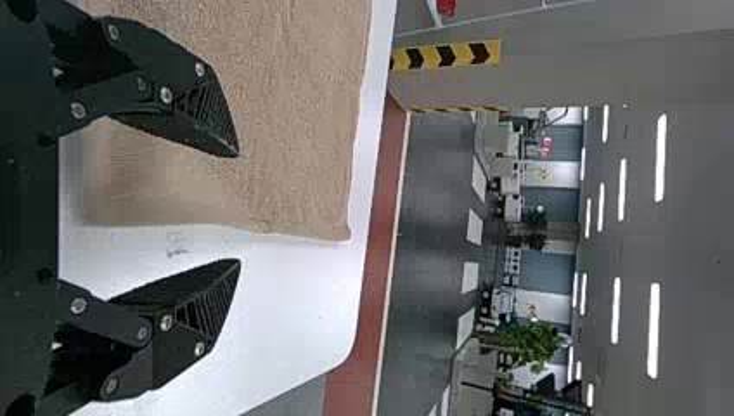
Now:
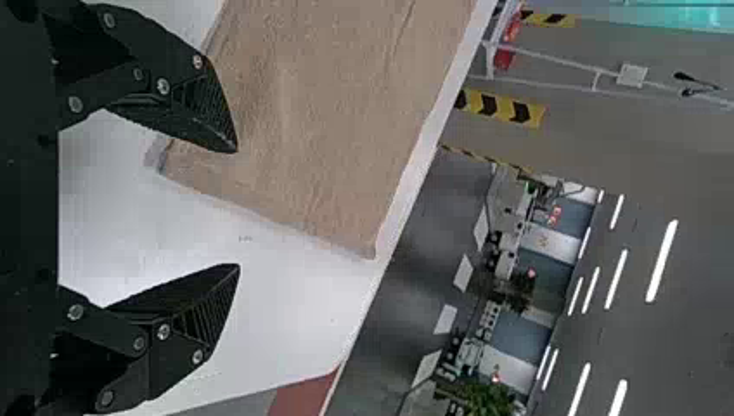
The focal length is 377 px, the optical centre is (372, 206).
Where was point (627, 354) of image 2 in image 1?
[651, 257]
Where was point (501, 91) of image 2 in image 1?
[453, 37]
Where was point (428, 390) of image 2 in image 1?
[473, 348]
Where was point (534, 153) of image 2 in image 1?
[504, 89]
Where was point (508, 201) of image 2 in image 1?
[496, 146]
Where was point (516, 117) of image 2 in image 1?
[476, 58]
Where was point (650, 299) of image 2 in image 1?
[659, 198]
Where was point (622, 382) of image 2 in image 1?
[654, 286]
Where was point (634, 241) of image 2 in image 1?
[629, 148]
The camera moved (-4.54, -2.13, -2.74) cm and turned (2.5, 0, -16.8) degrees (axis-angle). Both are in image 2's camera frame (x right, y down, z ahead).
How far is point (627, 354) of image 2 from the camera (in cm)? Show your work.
Match in image 1: (651, 257)
Lens distortion: small
Corrected for the turn = (651, 257) rotated by (-2.5, 0, 16.8) degrees = (625, 353)
Disparity in x = 625 - 627 = -2 px, too small to triangulate
Depth ≈ 549.0 cm
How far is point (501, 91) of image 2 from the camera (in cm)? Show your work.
Match in image 1: (453, 37)
Lens distortion: small
Corrected for the turn = (453, 37) rotated by (-2.5, 0, 16.8) degrees = (494, 86)
Disparity in x = 494 - 501 = -7 px, too small to triangulate
Depth ≈ 218.9 cm
